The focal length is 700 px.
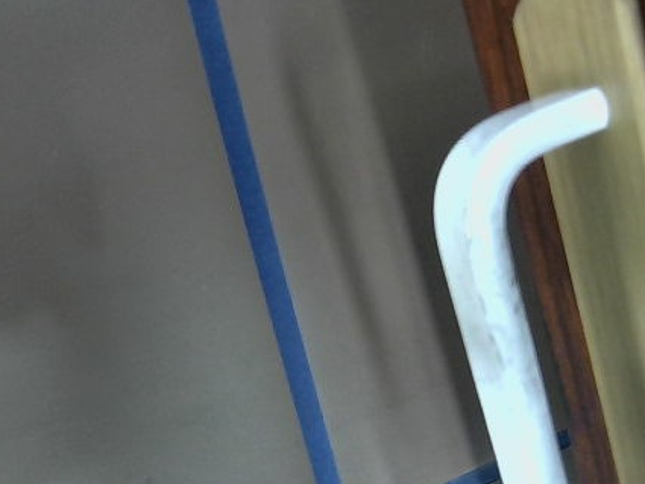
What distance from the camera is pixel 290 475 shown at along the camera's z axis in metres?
0.28

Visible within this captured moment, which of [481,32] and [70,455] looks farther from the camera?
[70,455]

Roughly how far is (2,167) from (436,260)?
168 millimetres

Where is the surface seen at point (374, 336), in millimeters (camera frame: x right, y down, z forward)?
(21, 38, 285)

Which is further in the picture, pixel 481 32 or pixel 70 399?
pixel 70 399

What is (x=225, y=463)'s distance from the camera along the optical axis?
0.27m

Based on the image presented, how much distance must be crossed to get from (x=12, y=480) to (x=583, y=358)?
0.628 feet

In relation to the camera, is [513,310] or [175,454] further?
[175,454]

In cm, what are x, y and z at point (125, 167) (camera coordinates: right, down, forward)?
(-6.8, -2.6, 24.4)

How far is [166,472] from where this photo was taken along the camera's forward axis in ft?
0.85

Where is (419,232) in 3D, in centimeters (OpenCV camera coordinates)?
(4.0, -0.4, 28.8)

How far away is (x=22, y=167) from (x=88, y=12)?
2.21 inches

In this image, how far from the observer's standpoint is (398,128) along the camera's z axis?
280 millimetres

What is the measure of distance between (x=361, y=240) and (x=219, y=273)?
59 mm

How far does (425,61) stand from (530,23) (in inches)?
4.83

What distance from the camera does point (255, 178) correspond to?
26.1 cm

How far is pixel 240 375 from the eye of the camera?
0.27 metres

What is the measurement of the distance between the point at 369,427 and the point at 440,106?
134mm

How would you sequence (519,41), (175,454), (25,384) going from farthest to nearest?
(175,454) → (25,384) → (519,41)

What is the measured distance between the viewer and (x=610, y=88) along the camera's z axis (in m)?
0.15

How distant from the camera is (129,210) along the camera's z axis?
246 mm

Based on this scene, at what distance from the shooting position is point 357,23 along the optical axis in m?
0.27

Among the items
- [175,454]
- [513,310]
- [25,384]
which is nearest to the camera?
[513,310]
